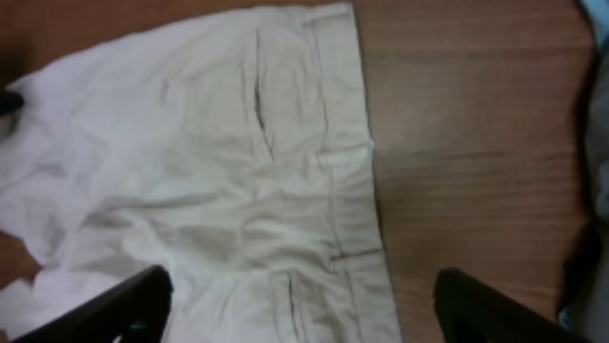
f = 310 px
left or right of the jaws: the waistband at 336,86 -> Right.
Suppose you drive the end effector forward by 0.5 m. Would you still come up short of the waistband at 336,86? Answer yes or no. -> No.
